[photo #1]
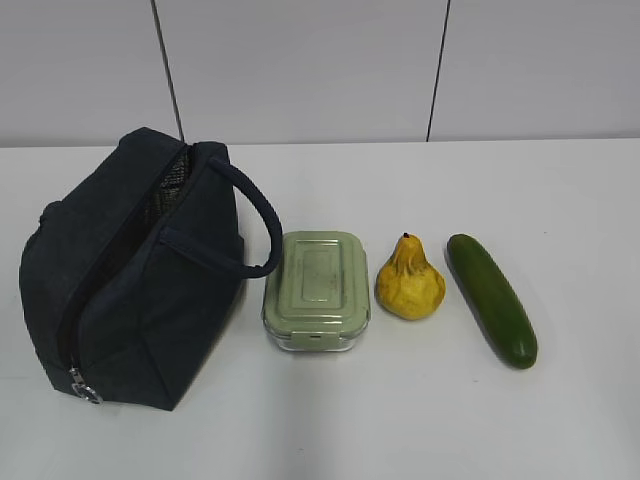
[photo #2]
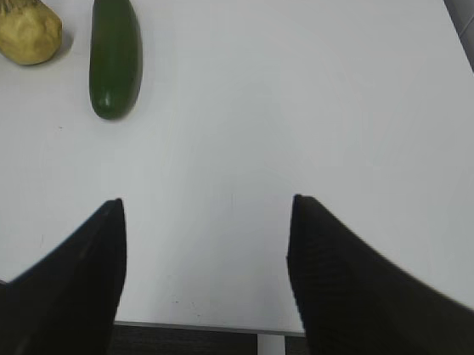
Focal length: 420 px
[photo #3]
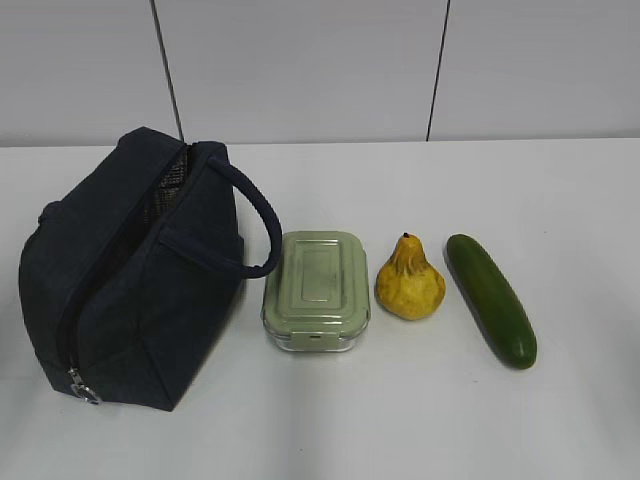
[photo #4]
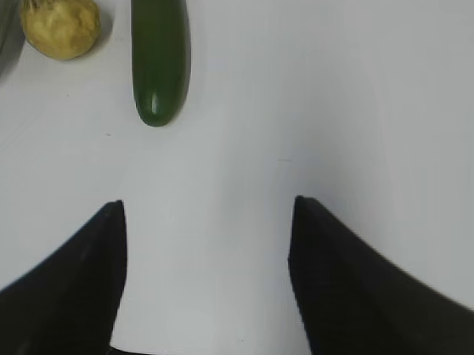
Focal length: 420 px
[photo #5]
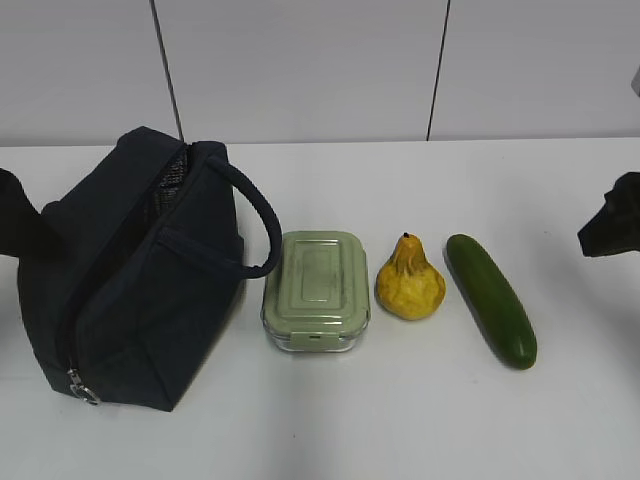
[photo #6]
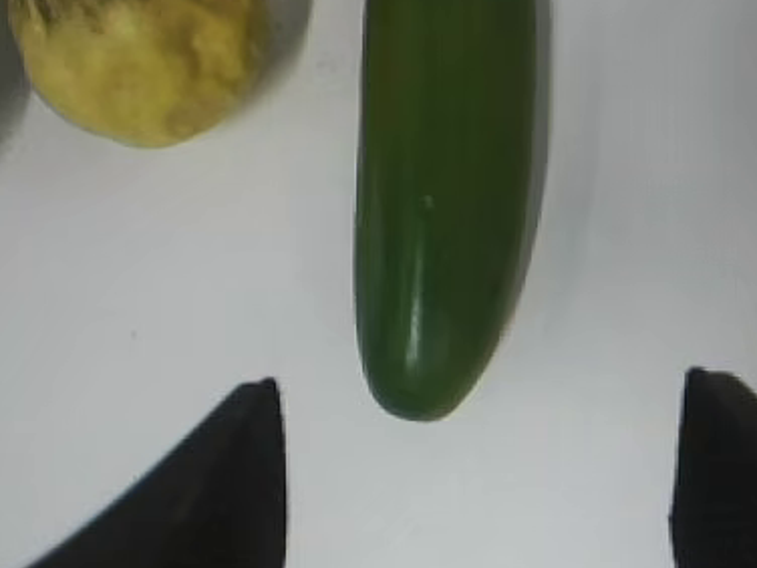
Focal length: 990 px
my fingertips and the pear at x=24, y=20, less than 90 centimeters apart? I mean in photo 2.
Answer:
Yes
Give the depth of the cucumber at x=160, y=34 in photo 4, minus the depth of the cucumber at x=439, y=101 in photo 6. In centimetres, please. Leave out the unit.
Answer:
10.0
